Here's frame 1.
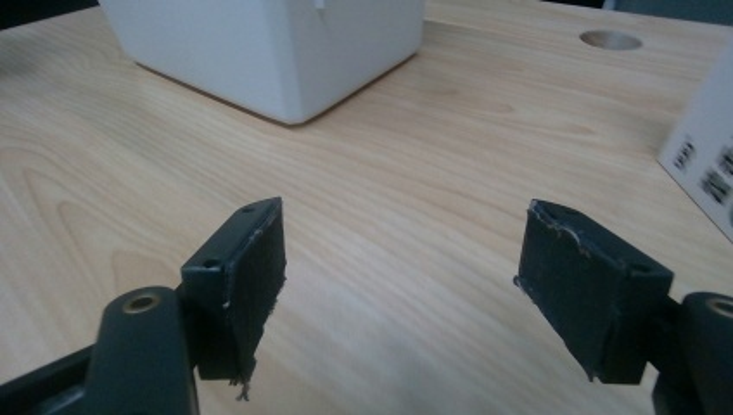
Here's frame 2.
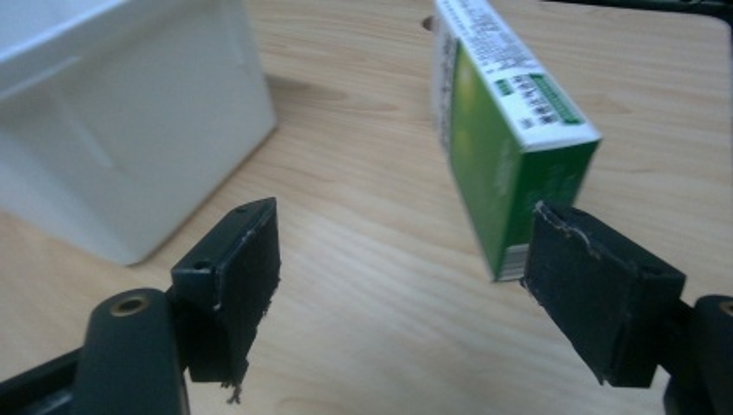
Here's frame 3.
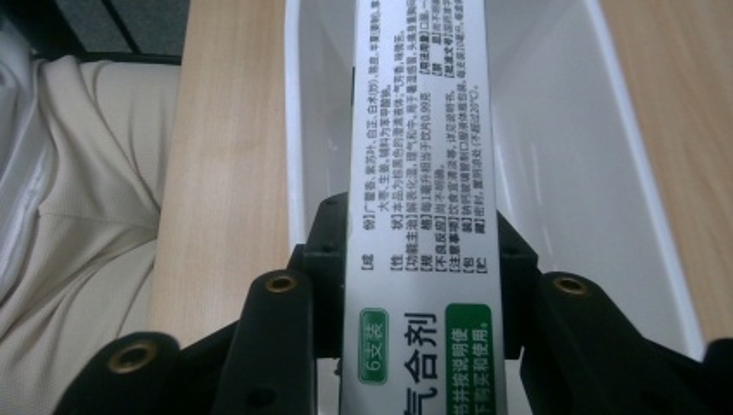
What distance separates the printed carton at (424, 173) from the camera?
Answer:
Around 0.077m.
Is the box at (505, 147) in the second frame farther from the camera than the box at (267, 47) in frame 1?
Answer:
No.
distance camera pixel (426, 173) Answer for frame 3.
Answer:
Around 0.077m.
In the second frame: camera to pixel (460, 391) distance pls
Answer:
Around 0.165m.
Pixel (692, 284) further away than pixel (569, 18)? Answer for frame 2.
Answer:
No.
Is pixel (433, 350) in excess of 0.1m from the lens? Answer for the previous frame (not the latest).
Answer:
Yes.
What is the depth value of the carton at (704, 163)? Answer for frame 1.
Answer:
Around 0.174m.
